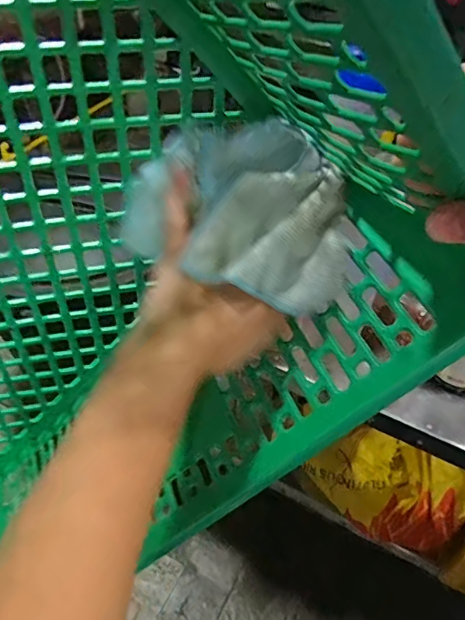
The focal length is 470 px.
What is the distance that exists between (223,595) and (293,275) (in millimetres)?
1194

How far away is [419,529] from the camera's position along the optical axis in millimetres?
910

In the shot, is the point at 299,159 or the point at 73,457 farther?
the point at 299,159

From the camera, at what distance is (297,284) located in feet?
0.95

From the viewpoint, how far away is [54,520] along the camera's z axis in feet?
0.69

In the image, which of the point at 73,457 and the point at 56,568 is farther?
the point at 73,457

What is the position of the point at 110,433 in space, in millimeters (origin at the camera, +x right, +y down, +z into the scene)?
(-61, 62, 231)

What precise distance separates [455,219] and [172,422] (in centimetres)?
16.1

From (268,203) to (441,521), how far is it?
0.85 meters

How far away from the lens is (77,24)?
25.5 cm

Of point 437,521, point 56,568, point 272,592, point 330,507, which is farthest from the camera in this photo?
point 272,592

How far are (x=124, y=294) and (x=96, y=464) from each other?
0.18m

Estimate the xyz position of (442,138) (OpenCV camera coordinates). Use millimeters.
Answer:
(74, -61, 174)

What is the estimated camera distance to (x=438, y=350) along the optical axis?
0.839 feet

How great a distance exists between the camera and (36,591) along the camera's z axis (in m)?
0.19

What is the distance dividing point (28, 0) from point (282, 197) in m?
0.17

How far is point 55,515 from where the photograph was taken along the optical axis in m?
0.21

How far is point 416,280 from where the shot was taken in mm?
272

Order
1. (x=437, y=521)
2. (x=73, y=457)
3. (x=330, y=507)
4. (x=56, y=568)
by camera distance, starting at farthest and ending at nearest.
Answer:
(x=330, y=507), (x=437, y=521), (x=73, y=457), (x=56, y=568)

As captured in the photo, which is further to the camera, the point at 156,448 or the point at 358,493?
the point at 358,493

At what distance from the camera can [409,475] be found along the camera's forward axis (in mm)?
927

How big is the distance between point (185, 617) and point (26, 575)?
1176mm

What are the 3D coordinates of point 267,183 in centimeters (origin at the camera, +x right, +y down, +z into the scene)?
(2.1, -7.6, 29.3)
